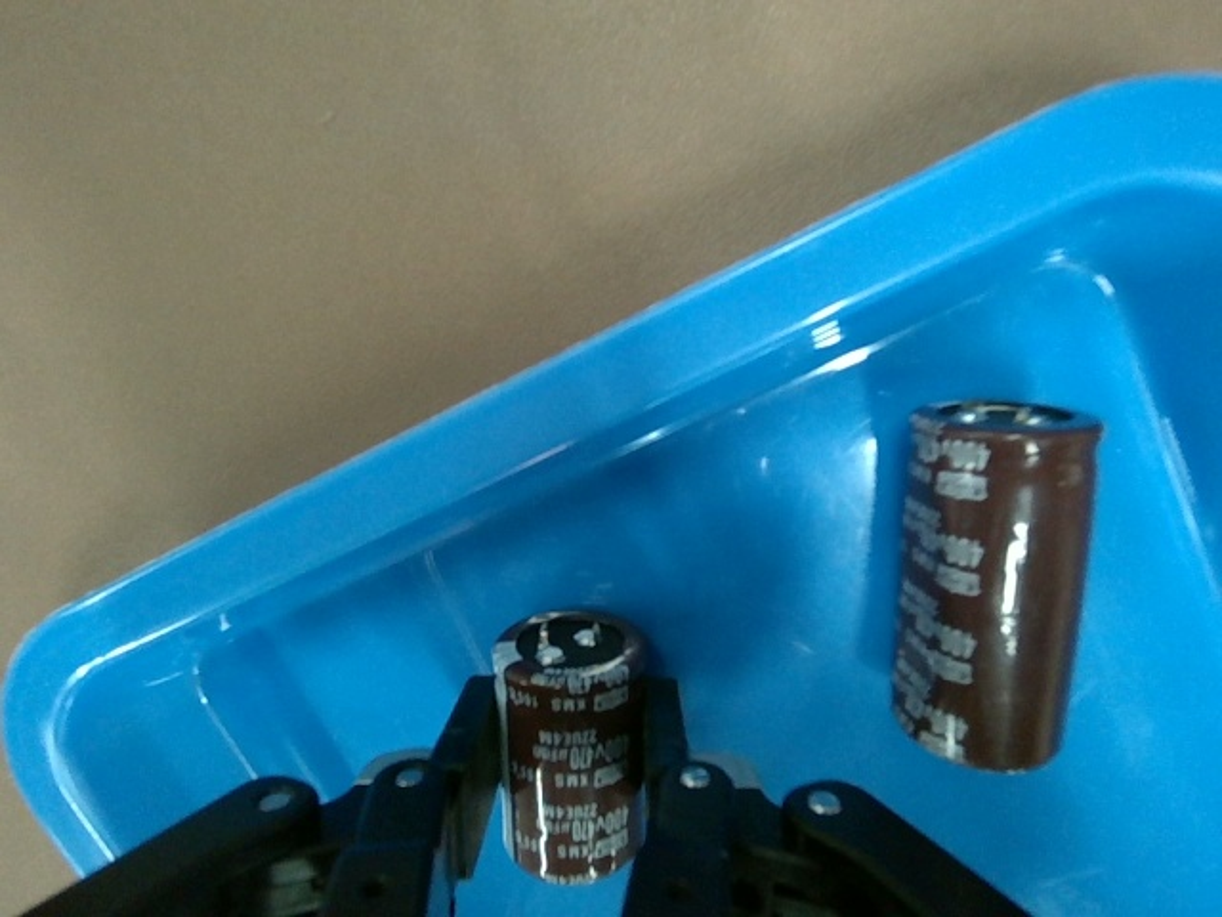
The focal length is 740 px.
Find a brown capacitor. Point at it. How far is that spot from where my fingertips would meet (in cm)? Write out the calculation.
Where the fingertips would meet: at (570, 746), depth ≈ 16.4 cm
Brown capacitor: at (569, 784), depth ≈ 13.8 cm
Ahead = object depth - fingertip depth = 13.8 - 16.4 = -2.6 cm
Right of the fingertips ≈ 0.2 cm
Down from the fingertips ≈ -0.3 cm
Distance = √(ahead² + right² + down²) = √((-2.6)² + 0.2² + (-0.3)²) = 2.6 cm
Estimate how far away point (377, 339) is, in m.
0.155
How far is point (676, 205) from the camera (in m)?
0.141
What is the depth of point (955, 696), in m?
0.129
